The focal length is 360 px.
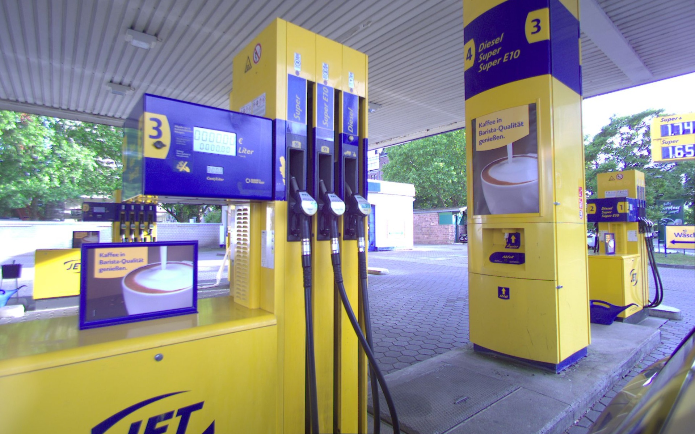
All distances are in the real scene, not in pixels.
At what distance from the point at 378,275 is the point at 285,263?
549cm

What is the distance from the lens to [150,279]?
25.5 ft

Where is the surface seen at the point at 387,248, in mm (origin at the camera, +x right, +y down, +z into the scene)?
(2958, 2284, 23956)

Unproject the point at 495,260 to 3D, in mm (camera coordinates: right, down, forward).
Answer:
(7480, 2252, 17612)

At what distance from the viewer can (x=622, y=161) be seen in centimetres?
2215

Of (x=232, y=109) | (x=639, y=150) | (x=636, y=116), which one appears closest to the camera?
(x=232, y=109)

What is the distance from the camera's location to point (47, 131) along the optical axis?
97.7 feet

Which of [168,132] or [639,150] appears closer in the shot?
[168,132]

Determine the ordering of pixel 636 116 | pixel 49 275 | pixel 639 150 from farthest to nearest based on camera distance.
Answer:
1. pixel 639 150
2. pixel 636 116
3. pixel 49 275

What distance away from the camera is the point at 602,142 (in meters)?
22.9

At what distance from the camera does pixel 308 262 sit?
15.3m

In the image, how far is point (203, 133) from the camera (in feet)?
4.12

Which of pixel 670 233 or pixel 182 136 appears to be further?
pixel 670 233

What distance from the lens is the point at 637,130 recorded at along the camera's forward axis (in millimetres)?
24332

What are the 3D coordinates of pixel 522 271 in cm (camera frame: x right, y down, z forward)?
(660, 205, 1319)

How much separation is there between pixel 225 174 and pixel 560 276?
1296 cm

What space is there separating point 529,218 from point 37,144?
3595 cm

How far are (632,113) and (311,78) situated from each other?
94.3ft

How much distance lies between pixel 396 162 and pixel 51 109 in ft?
112

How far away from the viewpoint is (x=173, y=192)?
1287mm

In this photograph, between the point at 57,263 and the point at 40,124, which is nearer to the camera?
the point at 57,263

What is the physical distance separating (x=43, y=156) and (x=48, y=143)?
339 centimetres

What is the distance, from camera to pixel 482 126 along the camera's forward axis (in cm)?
369
